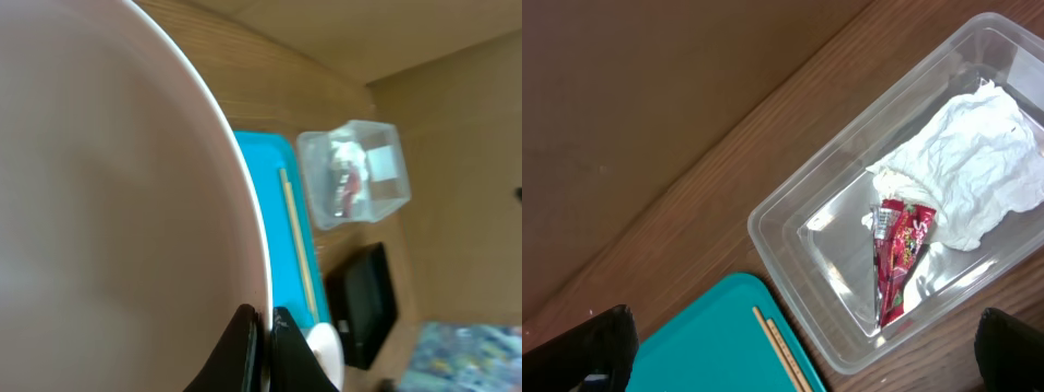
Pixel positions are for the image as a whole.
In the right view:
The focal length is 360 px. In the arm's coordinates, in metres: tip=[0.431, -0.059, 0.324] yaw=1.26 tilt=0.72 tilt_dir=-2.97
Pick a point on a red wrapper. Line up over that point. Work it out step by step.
Red wrapper: at (897, 257)
Where the gripper would land: (917, 282)
Gap right in the image ≈ -0.014 m
Gap up in the image ≈ 0.026 m
Image right, in the arm's axes = (cos(yaw), sin(yaw)) = (cos(1.26), sin(1.26)) = (0.306, 0.952)
Image up, in the arm's axes = (-sin(yaw), cos(yaw)) = (-0.952, 0.306)
Move = gap right * image right + gap up * image up = -0.014 * (0.306, 0.952) + 0.026 * (-0.952, 0.306) = (-0.029, -0.005) m
Goal = tip + move = (0.431, -0.059) + (-0.029, -0.005) = (0.402, -0.064) m
Length of the move = sqrt((-0.029)^2 + (-0.005)^2) = 0.029 m
Lined up before the move (within 0.02 m)? 0.029 >= 0.02, so no
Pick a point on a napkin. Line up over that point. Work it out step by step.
Napkin: at (972, 169)
Where the gripper would land: (917, 282)
Gap right in the image ≈ 0.063 m
Gap up in the image ≈ 0.117 m
Image right, in the arm's axes = (cos(yaw), sin(yaw)) = (cos(1.26), sin(1.26)) = (0.306, 0.952)
Image up, in the arm's axes = (-sin(yaw), cos(yaw)) = (-0.952, 0.306)
Move = gap right * image right + gap up * image up = 0.063 * (0.306, 0.952) + 0.117 * (-0.952, 0.306) = (-0.092, 0.096) m
Goal = tip + move = (0.431, -0.059) + (-0.092, 0.096) = (0.339, 0.037) m
Length of the move = sqrt((-0.092)^2 + 0.096^2) = 0.133 m
Lined up before the move (within 0.02 m)? 0.133 >= 0.02, so no
